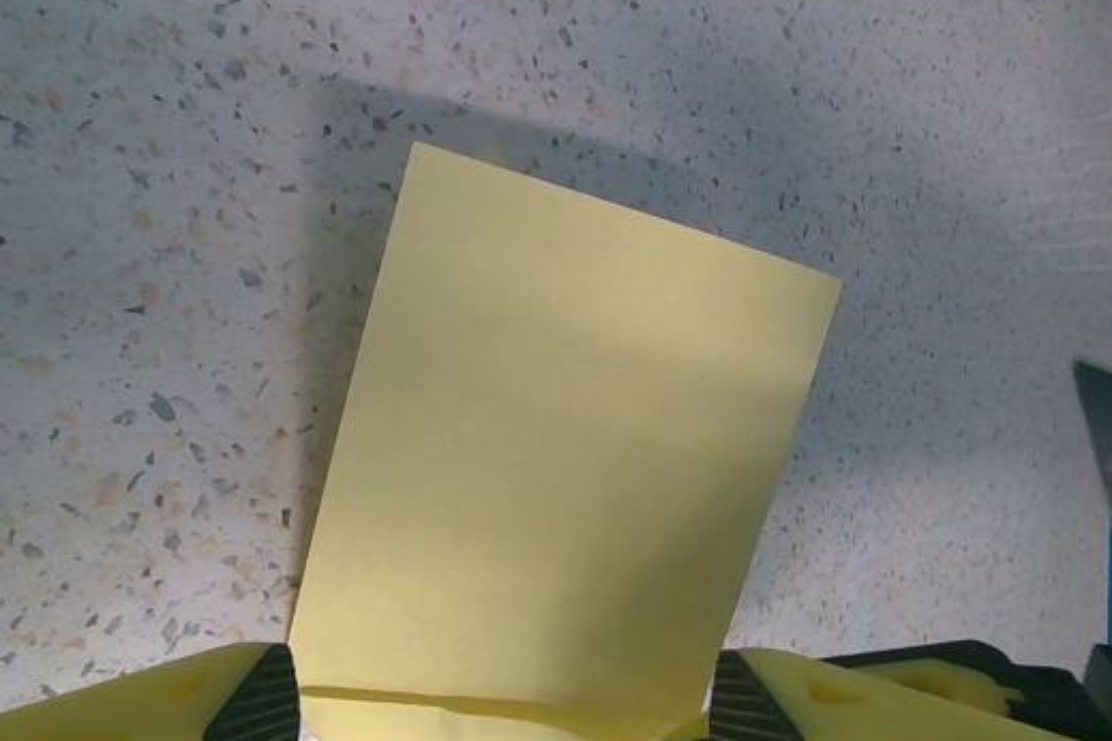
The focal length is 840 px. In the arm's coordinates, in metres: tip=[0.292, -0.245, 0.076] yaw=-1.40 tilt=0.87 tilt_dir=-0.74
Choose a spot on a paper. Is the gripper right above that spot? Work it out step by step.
Paper: at (585, 369)
Going straight down, the gripper lands at: (239, 582)
Error right in the image ≈ 0.054 m
Error up in the image ≈ 0.037 m
Image right, in the arm's axes = (cos(yaw), sin(yaw)) = (cos(-1.40), sin(-1.40)) = (0.170, -0.985)
Image up, in the arm's axes = (-sin(yaw), cos(yaw)) = (0.985, 0.170)
Move = error right · image right + error up · image up = 0.054 · (0.170, -0.985) + 0.037 · (0.985, 0.170) = (0.046, -0.047) m
Target = tip + move = (0.292, -0.245) + (0.046, -0.047) = (0.338, -0.292) m
Length of the move = √(0.046² + (-0.047)²) = 0.066 m
Lined up (within 0.02 m)? 0.066 ≥ 0.02, so no
